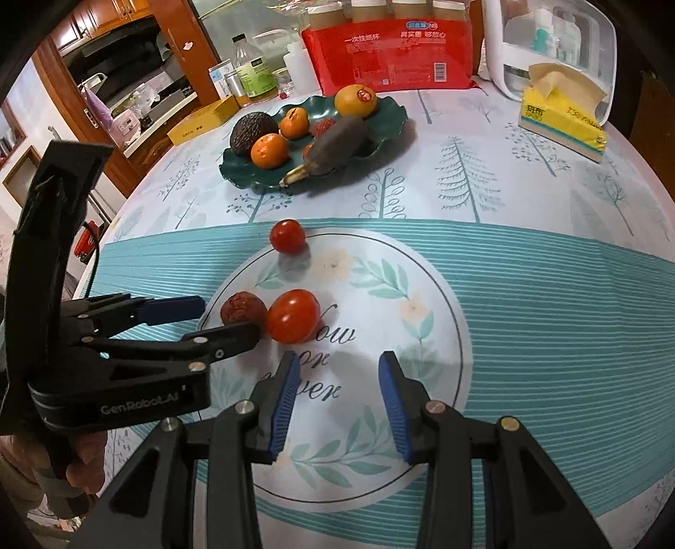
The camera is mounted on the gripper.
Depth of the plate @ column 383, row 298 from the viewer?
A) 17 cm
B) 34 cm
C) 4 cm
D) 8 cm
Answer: A)
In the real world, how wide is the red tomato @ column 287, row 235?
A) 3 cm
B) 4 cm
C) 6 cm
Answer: A)
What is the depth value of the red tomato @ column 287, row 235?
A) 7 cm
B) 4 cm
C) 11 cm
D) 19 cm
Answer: D)
